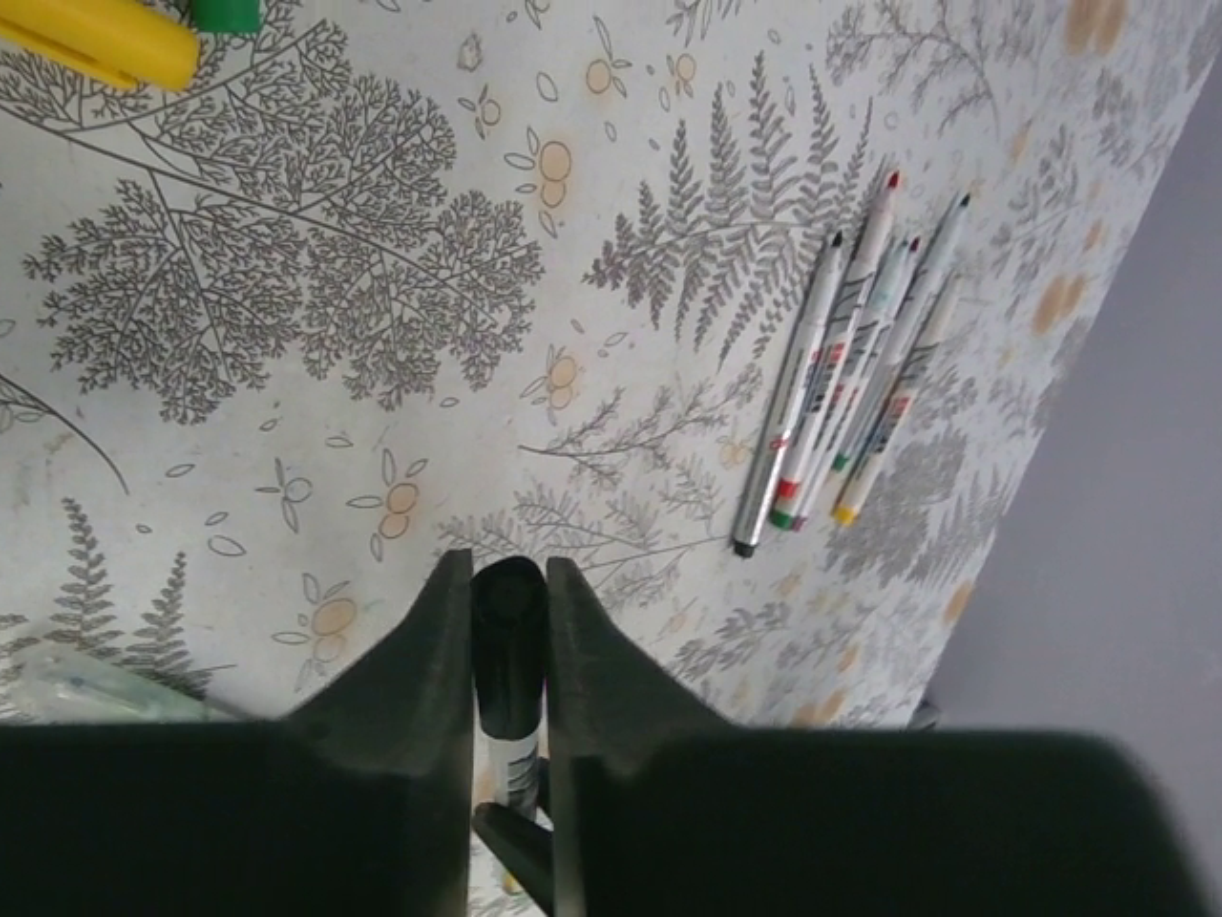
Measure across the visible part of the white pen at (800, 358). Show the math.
Real size ~ 13.5 cm
Opposite edges: (738, 555), (841, 233)
Size in the image = sqrt((841 - 738)**2 + (555 - 233)**2) = 338 px
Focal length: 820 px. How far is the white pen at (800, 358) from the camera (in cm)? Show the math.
Depth = focal length * real size / size in the image = 820 * 13.5 / 338 = 32.8 cm
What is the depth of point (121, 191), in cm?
14.8
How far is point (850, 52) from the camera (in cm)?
27.4
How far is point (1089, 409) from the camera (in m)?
0.627
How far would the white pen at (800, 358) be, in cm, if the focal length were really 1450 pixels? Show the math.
Depth = focal length * real size / size in the image = 1450 * 13.5 / 338 = 57.9 cm
